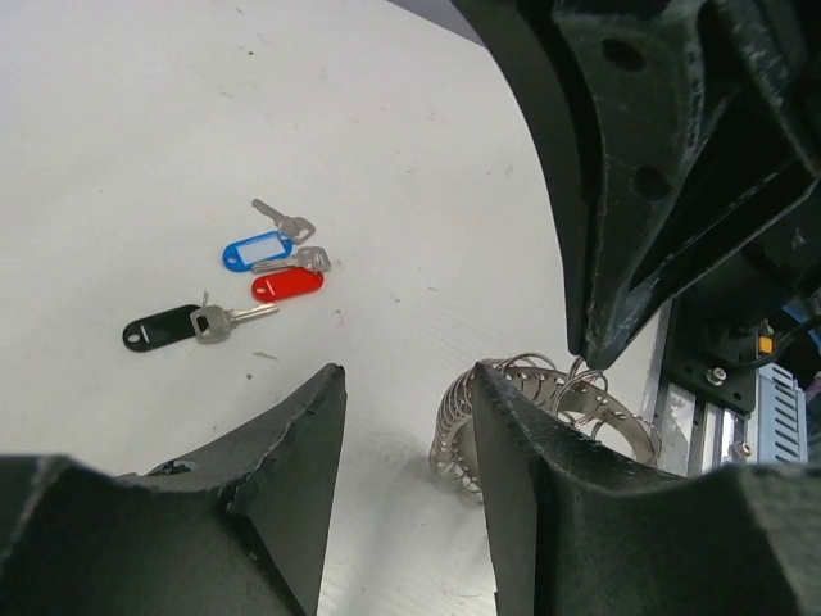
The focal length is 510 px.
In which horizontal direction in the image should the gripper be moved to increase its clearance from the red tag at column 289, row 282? Right.
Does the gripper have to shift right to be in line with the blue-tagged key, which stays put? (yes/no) No.
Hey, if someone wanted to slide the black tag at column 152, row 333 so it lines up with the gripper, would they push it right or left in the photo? Right.
